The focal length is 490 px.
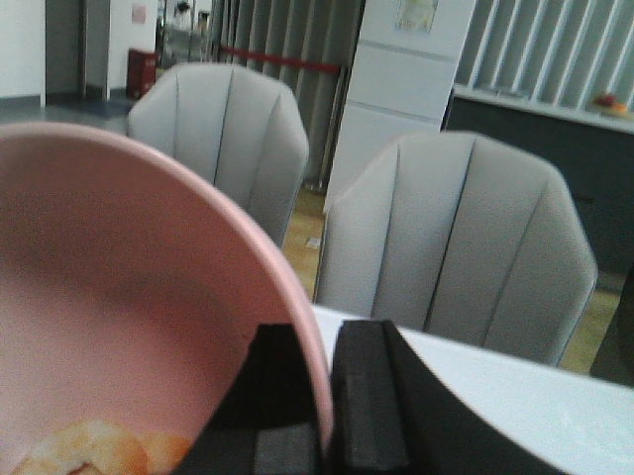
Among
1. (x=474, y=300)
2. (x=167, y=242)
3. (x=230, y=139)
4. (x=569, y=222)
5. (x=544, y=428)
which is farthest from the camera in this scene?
(x=230, y=139)

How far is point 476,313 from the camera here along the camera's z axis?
0.946 metres

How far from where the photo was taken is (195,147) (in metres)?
1.409

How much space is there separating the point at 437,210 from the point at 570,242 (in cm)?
24.2

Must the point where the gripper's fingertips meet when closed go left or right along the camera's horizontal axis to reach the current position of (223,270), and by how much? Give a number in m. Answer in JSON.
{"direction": "left", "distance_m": 0.029}

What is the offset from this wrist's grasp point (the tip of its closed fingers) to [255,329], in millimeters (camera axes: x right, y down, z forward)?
(-20, -3, 22)

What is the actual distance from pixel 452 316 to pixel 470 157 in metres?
0.321

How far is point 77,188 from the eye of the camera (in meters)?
0.130

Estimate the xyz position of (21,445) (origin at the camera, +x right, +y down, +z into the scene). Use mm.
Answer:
(-89, 67, 149)

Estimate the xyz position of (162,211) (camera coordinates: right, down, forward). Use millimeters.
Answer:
(-41, -4, 132)

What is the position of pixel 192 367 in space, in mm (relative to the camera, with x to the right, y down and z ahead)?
(-37, 43, 149)

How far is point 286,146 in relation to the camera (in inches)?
52.65

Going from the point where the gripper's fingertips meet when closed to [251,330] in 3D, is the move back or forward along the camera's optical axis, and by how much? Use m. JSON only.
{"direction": "forward", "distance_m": 0.023}

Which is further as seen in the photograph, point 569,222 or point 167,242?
point 569,222

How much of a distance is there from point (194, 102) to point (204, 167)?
0.610 ft

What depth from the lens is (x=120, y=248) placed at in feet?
0.473

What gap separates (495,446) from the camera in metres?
0.070

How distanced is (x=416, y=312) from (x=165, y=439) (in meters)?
0.897

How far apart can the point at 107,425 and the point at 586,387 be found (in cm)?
49.8

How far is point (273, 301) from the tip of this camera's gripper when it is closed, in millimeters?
22

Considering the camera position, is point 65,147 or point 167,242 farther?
point 167,242

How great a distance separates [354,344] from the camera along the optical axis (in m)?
0.100

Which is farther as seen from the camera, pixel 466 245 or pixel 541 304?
pixel 466 245

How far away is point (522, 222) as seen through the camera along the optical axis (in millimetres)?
915

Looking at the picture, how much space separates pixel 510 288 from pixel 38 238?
896 millimetres

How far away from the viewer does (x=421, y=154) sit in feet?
3.203

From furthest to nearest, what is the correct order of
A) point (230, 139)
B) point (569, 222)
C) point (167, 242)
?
point (230, 139)
point (569, 222)
point (167, 242)
